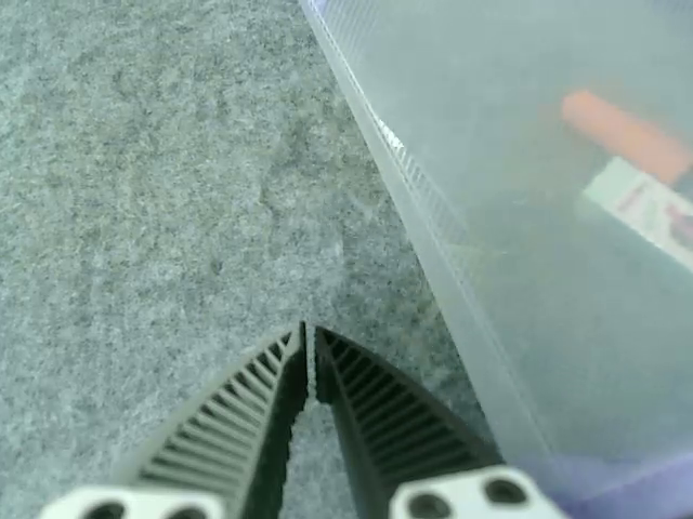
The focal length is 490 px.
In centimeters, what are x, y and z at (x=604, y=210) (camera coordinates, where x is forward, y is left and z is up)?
(15.3, -8.1, 1.5)

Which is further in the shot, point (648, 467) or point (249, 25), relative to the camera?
point (249, 25)

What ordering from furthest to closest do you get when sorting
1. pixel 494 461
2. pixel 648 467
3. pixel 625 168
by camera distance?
pixel 625 168 > pixel 648 467 > pixel 494 461

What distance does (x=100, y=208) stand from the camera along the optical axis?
17.7 cm

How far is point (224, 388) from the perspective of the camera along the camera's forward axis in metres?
0.10

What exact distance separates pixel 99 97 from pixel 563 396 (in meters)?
0.19

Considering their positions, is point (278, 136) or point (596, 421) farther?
point (278, 136)

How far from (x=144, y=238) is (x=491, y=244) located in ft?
0.39

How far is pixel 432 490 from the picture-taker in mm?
74

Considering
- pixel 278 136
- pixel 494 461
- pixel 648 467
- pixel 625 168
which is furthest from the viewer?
pixel 278 136

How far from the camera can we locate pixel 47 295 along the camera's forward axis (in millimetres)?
170

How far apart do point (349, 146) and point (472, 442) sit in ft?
0.37

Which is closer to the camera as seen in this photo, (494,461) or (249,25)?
(494,461)

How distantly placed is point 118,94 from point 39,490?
14.1 centimetres

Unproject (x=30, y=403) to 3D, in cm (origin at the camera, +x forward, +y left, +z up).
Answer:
(16.0, 10.3, -4.7)

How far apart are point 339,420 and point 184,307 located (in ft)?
0.25

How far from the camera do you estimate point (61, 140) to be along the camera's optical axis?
18.7 cm

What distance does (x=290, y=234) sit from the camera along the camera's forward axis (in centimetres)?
16.6

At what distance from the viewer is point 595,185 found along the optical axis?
15.5 centimetres

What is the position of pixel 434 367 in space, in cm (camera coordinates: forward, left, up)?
(14.8, -2.7, -3.3)

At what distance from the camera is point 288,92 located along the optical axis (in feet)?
0.59

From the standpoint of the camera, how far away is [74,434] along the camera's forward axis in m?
0.16

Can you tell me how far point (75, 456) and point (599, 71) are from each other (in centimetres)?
21.2
